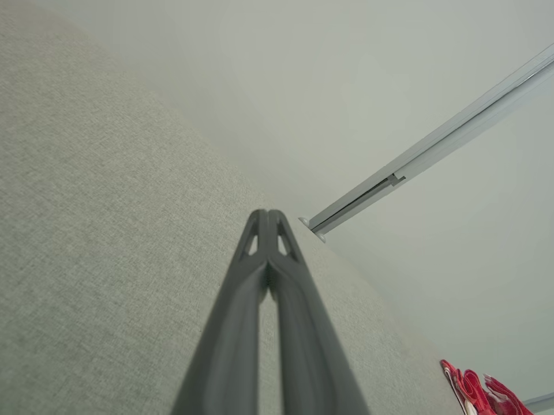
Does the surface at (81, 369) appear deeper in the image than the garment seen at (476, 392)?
nope

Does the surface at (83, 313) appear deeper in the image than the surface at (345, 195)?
nope

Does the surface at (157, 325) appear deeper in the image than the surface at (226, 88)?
nope

